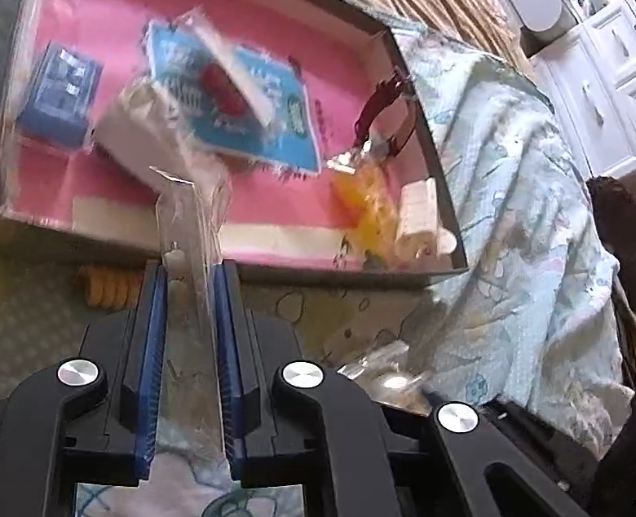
Work out how far pixel (255, 473) is from the camera's viewpoint. Use millimetres. Answer: 75 mm
Estimate the distance between the camera and pixel (45, 358). Use millimetres. Answer: 169 mm
Would pixel (392, 132) be farther from the viewpoint than pixel (346, 178)? Reply YES or NO. Answer: YES
